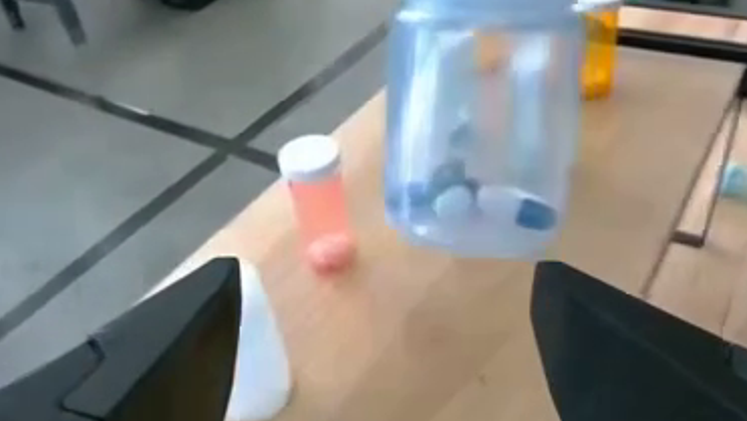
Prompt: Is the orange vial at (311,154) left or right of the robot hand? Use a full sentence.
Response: For alignment with the orange vial at (311,154), the direction of travel is left.

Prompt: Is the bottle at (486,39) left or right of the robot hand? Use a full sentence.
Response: For alignment with the bottle at (486,39), the direction of travel is right.

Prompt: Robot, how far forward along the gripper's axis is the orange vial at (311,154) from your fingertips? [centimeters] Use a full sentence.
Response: In the pointing direction, the distance still to close between the jaws and the orange vial at (311,154) is 16.8 centimeters.

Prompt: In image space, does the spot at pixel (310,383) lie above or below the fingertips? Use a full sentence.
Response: The spot at pixel (310,383) appears below the fingertips in the image.

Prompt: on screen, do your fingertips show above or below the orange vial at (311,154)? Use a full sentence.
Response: The fingertips appear below the orange vial at (311,154) in the picture.

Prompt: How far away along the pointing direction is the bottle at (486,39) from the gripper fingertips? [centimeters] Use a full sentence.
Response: Counting only the direction the gripper points, the bottle at (486,39) is ahead of the jaw tips by 1.7 centimeters.

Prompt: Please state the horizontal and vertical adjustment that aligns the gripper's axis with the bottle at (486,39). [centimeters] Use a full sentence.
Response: The sideways and vertical offset from the gripper's axis to the bottle at (486,39) is 1.5 centimeters right and 4.0 centimeters up.

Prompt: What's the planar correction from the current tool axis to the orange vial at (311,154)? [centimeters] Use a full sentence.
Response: Aligning the claw with the orange vial at (311,154) in gripper coordinates takes 2.3 centimeters left and 3.0 centimeters down.

